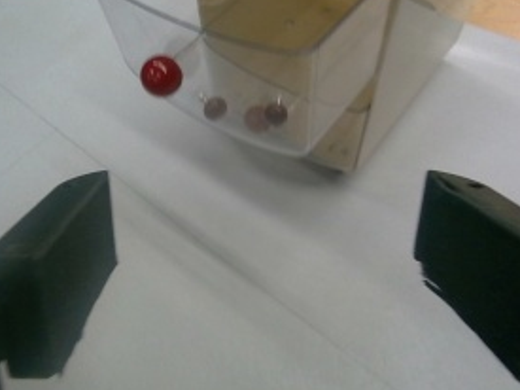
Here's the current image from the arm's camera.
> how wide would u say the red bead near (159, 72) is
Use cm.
It's about 1.6 cm across.
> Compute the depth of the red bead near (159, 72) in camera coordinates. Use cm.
Looks like 16.5 cm.
